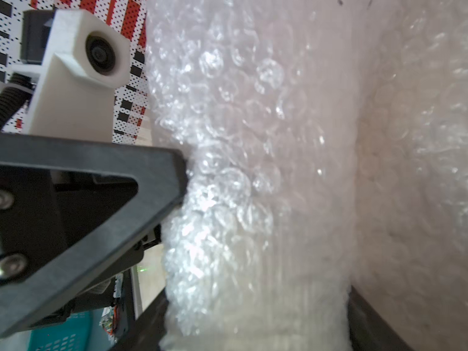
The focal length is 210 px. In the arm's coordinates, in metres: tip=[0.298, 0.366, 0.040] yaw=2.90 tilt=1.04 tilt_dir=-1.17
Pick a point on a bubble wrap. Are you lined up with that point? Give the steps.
Bubble wrap: pixel (270, 76)
Going straight down, the gripper lands at: (296, 290)
Offset right in the image ≈ 0.044 m, ignoring height (the point only appears left of the landing spot because of the viewpoint)
Offset up in the image ≈ 0.065 m
Image right, in the arm's axes = (cos(yaw), sin(yaw)) = (cos(2.90), sin(2.90)) = (-0.971, 0.239)
Image up, in the arm's axes = (-sin(yaw), cos(yaw)) = (-0.239, -0.971)
Move = offset right × image right + offset up × image up = 0.044 × (-0.971, 0.239) + 0.065 × (-0.239, -0.971) = (-0.058, -0.053) m
Goal = tip + move = (0.298, 0.366) + (-0.058, -0.053) = (0.240, 0.313) m
Distance to move = √((-0.058)² + (-0.053)²) = 0.079 m
Lined up (within 0.02 m)? 0.079 ≥ 0.02, so no
